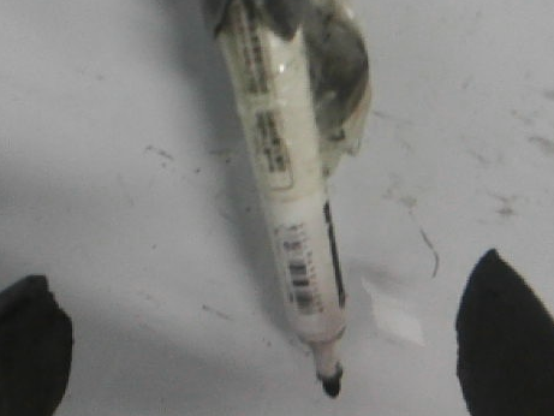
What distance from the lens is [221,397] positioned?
188 millimetres

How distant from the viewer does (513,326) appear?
0.301 ft

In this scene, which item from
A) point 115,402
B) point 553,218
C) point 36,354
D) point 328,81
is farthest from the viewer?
point 115,402

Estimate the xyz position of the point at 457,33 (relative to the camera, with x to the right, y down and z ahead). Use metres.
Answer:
(0.039, -0.038, 0.128)

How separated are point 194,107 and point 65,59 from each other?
0.110 feet

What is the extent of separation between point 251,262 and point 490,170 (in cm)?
6.7

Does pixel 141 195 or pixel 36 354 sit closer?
pixel 36 354

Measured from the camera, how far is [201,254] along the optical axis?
16.5 centimetres

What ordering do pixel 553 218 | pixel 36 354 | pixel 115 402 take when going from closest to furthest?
1. pixel 36 354
2. pixel 553 218
3. pixel 115 402

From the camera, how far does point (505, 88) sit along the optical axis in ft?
0.434

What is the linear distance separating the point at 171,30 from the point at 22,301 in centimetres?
7.5

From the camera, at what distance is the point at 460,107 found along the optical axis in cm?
13.6

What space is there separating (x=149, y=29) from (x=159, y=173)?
0.037m

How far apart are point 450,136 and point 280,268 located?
5.0 centimetres

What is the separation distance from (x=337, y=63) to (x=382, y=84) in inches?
0.77

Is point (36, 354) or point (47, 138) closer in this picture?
point (36, 354)

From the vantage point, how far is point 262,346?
177 millimetres

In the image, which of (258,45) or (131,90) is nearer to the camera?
(258,45)

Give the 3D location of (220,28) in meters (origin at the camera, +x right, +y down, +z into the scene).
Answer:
(-0.011, -0.034, 0.109)

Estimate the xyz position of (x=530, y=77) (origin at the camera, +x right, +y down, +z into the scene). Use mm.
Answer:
(56, -29, 130)

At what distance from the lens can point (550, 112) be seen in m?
0.133

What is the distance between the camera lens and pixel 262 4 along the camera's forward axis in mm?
104

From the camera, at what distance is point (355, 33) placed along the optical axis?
12.5cm
